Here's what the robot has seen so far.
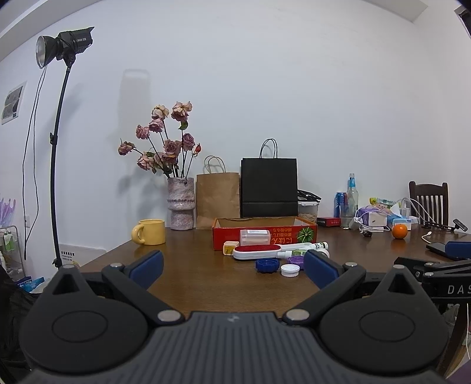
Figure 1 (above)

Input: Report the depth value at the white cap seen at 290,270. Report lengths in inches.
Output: 17.1 in
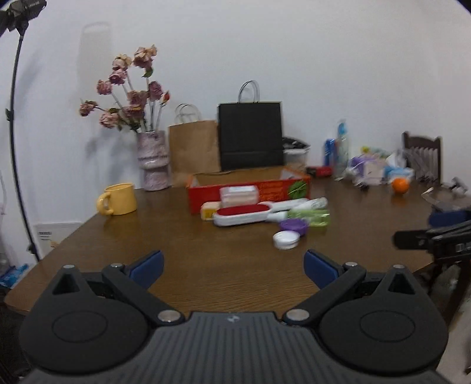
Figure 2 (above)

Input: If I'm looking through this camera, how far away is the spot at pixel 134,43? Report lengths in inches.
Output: 30.4 in
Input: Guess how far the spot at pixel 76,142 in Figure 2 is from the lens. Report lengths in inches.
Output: 33.9 in
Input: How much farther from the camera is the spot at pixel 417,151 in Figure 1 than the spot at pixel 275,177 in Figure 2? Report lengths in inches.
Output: 10.9 in
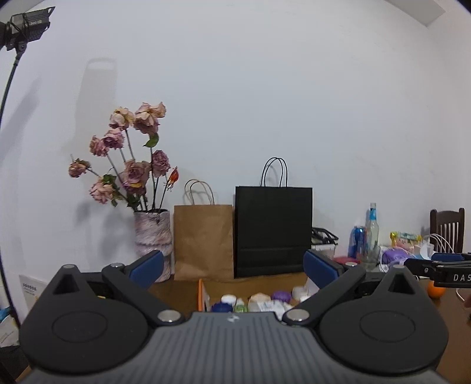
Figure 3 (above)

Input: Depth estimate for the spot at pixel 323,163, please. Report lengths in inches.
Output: 32.1 in
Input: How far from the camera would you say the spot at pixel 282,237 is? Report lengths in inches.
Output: 27.6 in
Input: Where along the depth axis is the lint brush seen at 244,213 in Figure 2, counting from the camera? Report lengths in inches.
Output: 18.3 in
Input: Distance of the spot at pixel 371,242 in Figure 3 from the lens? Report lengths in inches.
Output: 31.1 in
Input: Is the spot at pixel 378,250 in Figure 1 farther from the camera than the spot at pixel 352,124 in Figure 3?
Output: no
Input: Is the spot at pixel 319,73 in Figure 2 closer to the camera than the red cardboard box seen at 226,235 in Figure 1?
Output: no
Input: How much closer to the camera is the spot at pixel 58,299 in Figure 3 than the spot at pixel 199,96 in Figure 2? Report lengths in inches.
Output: 32.5 in
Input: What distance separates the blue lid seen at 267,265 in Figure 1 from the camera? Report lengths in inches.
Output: 18.2 in
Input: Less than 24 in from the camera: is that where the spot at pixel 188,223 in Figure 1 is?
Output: no
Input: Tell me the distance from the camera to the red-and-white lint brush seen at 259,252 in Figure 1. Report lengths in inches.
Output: 21.6 in
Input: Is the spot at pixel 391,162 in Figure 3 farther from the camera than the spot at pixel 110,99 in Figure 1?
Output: no
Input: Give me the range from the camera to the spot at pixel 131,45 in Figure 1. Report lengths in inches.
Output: 41.6 in
